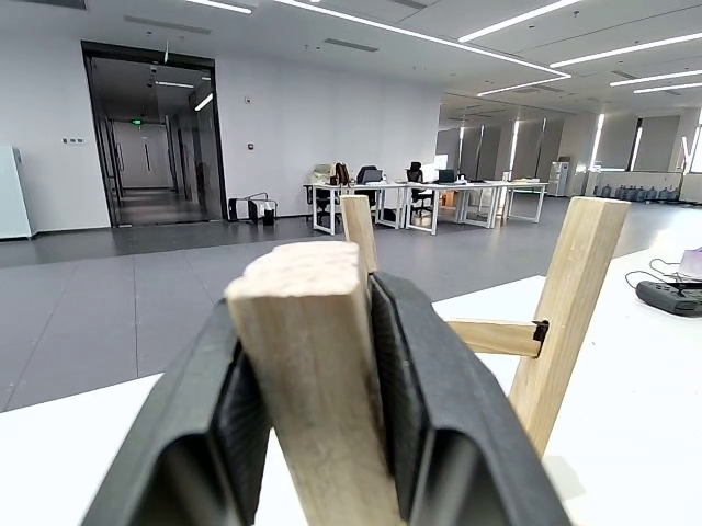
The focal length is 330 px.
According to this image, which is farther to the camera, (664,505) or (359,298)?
(664,505)

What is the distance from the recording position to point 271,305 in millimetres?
62

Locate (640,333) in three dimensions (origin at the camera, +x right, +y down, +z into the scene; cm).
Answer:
(44.7, 9.0, 50.6)

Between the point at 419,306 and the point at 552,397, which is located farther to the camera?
the point at 552,397

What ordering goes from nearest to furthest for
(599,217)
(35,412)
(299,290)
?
(299,290) → (599,217) → (35,412)

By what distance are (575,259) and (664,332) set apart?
466 mm

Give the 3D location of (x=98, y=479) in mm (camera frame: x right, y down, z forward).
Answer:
(-186, 153, 247)

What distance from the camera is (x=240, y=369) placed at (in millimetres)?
61

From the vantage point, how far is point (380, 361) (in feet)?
0.233

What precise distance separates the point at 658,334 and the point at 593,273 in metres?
0.443

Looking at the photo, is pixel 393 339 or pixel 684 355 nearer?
pixel 393 339

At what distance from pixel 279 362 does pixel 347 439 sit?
0.024 metres

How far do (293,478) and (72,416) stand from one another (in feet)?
1.115

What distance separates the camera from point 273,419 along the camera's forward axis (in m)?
0.071

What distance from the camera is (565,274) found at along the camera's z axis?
8.68 inches

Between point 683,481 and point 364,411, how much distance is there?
352mm

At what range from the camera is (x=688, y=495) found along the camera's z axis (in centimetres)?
24.5

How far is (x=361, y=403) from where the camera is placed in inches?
2.68

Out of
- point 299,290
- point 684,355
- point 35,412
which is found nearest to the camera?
point 299,290

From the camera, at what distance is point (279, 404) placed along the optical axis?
0.069m

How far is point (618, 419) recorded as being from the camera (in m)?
0.327

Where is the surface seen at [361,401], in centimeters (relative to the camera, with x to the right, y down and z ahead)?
(0.3, 2.6, 6.8)

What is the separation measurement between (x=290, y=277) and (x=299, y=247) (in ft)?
0.076
